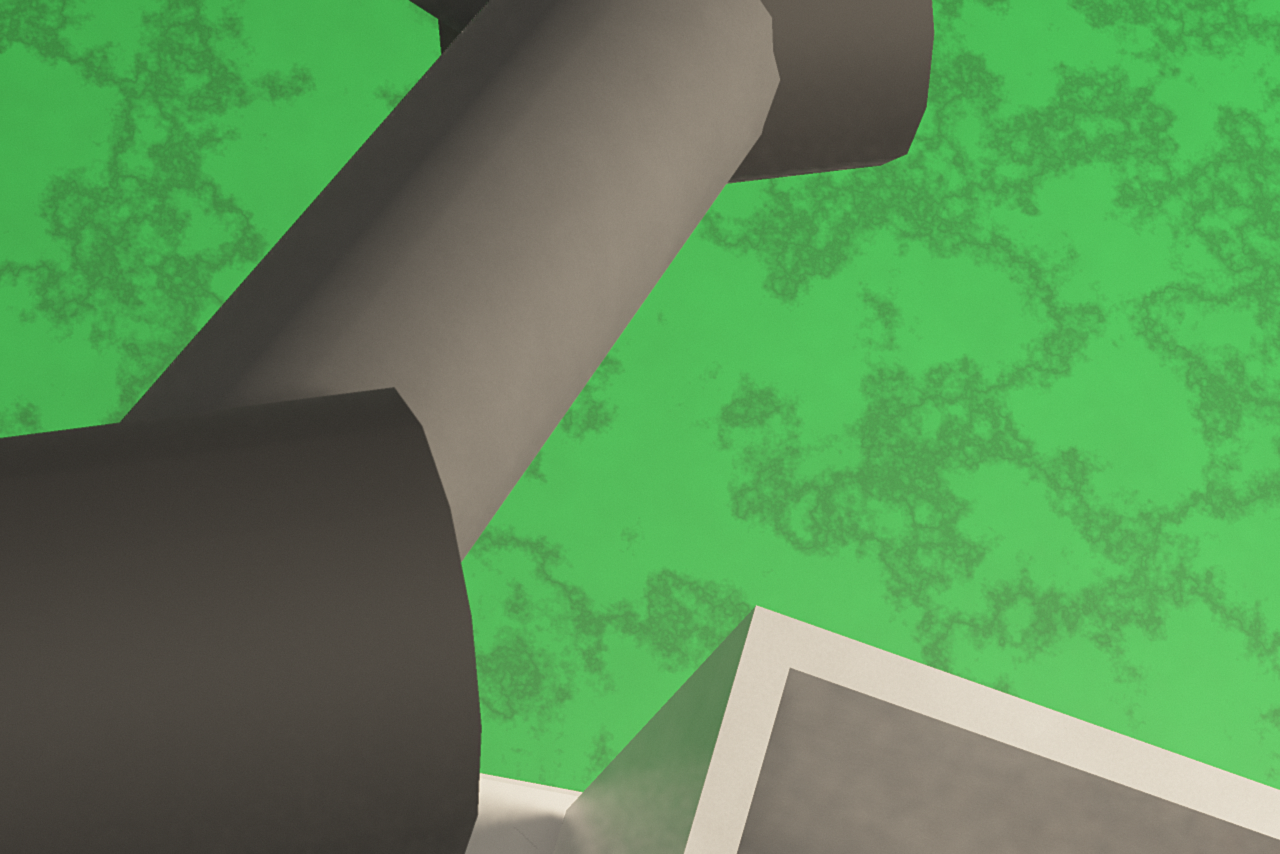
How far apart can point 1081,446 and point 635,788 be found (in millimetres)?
1146

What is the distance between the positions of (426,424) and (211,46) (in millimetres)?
1461

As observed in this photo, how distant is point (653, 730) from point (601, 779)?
0.07m

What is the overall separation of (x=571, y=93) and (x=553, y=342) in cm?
6.8

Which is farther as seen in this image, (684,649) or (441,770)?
(684,649)

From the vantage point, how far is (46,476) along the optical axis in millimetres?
724

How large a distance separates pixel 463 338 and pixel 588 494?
138.9 cm

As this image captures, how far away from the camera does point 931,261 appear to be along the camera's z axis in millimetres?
2279

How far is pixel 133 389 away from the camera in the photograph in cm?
215.9

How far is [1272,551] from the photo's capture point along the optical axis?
2272 millimetres

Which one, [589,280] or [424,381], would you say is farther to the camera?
[589,280]

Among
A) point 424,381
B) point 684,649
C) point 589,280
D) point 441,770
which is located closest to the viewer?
point 441,770

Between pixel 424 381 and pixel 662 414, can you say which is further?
pixel 662 414

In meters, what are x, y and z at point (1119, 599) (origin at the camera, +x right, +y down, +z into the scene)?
(0.247, 0.089, 2.244)

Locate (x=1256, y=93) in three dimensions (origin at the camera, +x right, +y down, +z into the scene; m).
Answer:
(0.333, -0.180, 2.354)

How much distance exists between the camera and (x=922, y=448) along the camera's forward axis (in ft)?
7.37

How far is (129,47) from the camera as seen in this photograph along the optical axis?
87.18 inches

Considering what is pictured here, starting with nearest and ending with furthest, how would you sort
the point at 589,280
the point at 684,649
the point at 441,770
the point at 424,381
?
1. the point at 441,770
2. the point at 424,381
3. the point at 589,280
4. the point at 684,649

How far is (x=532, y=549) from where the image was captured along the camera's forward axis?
218.0 cm

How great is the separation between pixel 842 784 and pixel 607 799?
0.09 metres

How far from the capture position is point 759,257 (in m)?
2.26

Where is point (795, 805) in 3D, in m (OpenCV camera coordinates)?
(0.041, 0.100, 1.156)

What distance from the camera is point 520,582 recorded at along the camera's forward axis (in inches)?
85.57
